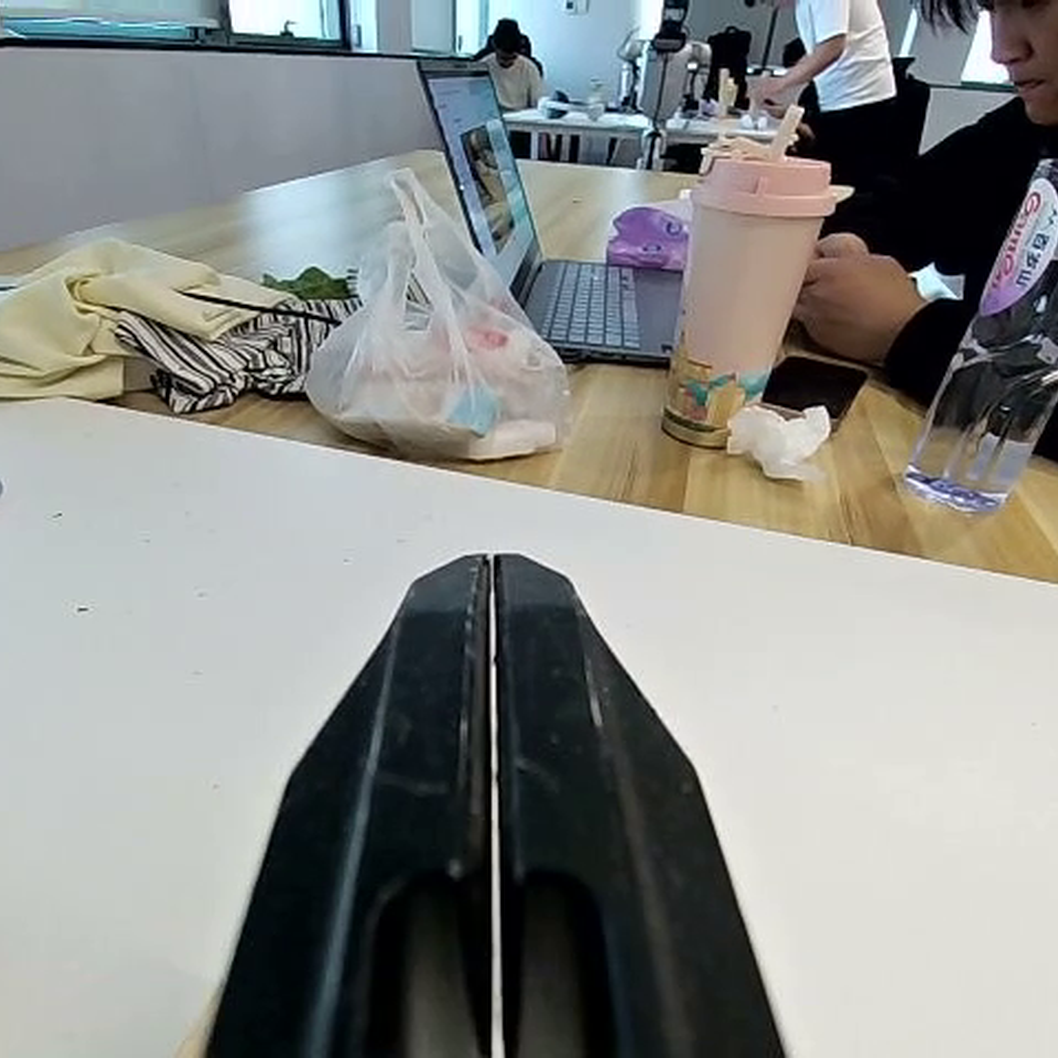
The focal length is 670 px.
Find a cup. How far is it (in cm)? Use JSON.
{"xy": [743, 276], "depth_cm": 43.1}
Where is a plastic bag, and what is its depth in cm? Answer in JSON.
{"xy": [437, 351], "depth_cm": 45.6}
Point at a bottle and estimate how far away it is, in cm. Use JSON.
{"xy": [1032, 309], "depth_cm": 37.1}
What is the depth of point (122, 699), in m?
0.27
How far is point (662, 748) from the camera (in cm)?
6.4
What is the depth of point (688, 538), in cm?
38.1
